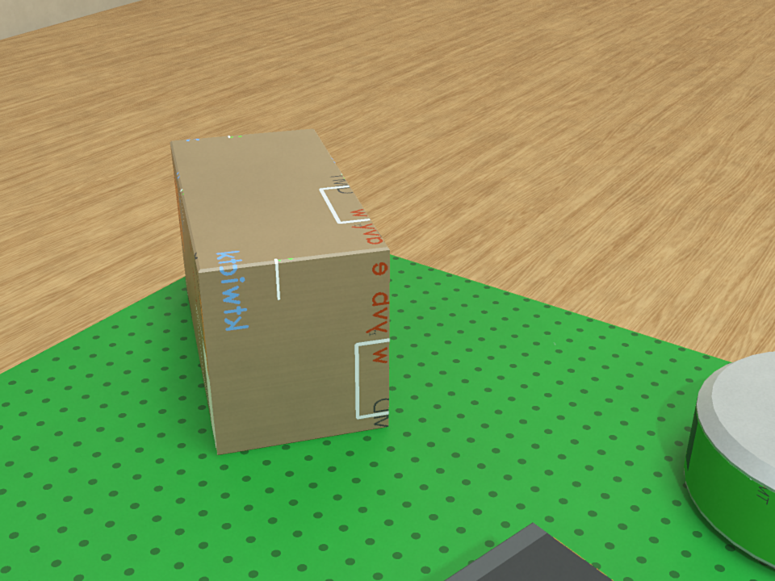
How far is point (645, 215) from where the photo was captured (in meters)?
2.042

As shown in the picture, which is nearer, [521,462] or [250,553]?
[250,553]

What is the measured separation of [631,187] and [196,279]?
198.9 cm

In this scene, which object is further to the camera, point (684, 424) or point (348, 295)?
point (684, 424)

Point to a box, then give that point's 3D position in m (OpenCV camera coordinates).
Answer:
(282, 290), at (-0.034, 0.000, 0.304)

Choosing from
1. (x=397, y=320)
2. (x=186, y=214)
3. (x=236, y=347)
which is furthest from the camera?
(x=397, y=320)

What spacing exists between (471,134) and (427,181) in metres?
0.355

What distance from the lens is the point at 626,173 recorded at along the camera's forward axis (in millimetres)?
2261

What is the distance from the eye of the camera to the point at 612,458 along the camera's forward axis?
32.9cm

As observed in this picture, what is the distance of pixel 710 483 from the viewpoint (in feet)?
0.956

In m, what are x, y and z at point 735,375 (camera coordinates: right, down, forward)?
(0.117, 0.029, 0.313)

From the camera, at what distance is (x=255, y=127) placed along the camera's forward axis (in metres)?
2.543

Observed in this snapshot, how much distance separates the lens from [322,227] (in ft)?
1.053

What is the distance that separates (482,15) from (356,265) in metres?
3.612

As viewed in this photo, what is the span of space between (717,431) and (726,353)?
135.3 centimetres

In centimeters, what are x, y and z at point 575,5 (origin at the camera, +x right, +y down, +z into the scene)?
(78.6, -119.5, 390.7)

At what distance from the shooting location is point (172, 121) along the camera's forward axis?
8.466 ft

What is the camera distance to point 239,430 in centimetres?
32.6
